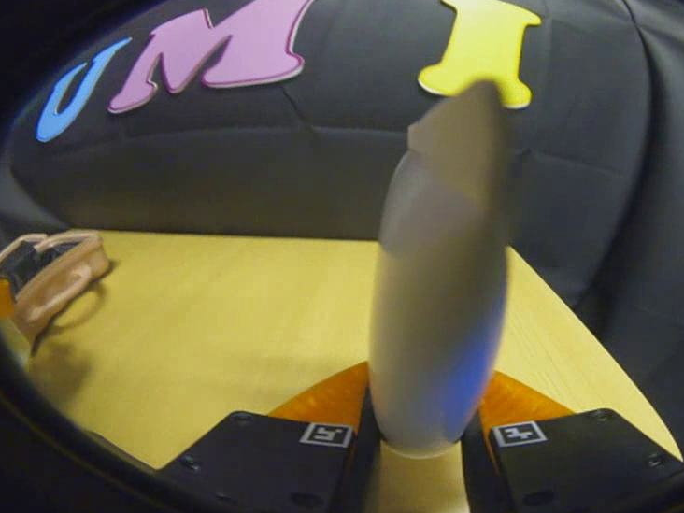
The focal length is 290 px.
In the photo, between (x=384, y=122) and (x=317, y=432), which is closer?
(x=317, y=432)

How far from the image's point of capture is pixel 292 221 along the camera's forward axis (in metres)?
0.481

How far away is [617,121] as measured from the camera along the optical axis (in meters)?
0.245

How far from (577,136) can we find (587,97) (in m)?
0.096

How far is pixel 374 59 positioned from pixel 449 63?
0.349 feet

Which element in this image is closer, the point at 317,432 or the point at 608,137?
the point at 317,432

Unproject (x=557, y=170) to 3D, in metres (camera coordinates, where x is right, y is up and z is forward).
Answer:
(0.348, 0.176, 0.351)

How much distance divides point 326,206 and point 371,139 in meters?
0.138

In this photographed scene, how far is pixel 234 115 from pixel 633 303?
2.901 feet

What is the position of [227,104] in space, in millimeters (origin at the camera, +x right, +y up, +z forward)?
(-216, 279, 360)

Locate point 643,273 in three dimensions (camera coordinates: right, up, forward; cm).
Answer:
(60.5, -3.2, 31.8)

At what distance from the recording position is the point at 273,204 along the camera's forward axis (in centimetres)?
46.0

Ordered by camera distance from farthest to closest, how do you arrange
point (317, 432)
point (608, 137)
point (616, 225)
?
point (616, 225) > point (608, 137) > point (317, 432)

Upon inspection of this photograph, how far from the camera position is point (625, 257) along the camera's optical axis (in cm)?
37.1

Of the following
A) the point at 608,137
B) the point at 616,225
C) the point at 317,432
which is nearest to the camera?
the point at 317,432

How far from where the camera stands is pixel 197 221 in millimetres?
502

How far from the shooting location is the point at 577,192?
364 millimetres

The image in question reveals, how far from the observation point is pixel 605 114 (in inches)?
9.77

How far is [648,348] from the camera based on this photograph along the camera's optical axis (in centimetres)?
27.3

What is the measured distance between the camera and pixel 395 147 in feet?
1.222

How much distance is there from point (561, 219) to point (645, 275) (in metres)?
0.257

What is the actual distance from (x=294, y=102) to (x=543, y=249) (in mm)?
549

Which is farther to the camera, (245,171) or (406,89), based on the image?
(245,171)
